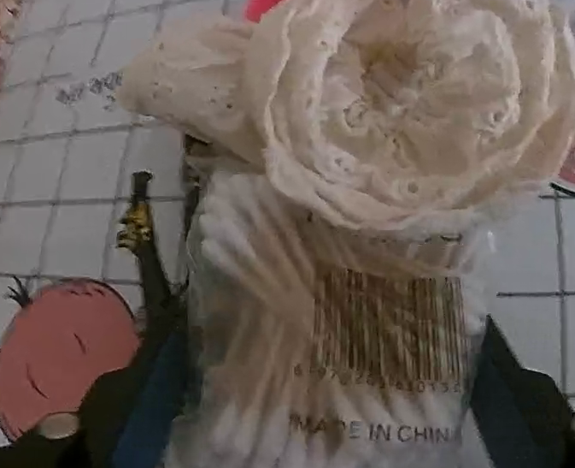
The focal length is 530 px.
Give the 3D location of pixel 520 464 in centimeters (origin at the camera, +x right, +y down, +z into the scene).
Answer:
(3.9, 4.0, 7.7)

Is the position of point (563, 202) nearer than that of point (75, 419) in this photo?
No

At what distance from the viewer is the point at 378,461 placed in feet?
0.310

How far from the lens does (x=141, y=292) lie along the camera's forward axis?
16.6 centimetres

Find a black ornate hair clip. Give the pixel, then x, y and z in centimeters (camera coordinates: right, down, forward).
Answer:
(152,260), at (-4.4, 0.9, 16.7)

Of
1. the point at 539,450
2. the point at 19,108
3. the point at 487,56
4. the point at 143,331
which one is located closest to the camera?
the point at 539,450

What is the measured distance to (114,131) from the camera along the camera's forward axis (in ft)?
0.623

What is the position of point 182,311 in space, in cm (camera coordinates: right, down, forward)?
(-2.3, 1.7, 11.4)

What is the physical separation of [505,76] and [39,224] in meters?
0.169

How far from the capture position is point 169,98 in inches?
4.89

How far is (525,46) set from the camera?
0.097 metres

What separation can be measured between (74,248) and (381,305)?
0.123m

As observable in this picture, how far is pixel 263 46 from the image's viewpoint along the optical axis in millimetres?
111

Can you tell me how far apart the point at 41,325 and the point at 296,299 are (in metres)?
0.117

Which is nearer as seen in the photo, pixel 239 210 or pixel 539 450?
pixel 539 450

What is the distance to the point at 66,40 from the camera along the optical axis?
0.215 metres

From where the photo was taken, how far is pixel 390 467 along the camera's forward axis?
0.095 meters

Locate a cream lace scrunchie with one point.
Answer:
(391, 89)

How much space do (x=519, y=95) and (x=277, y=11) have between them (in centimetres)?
6.0
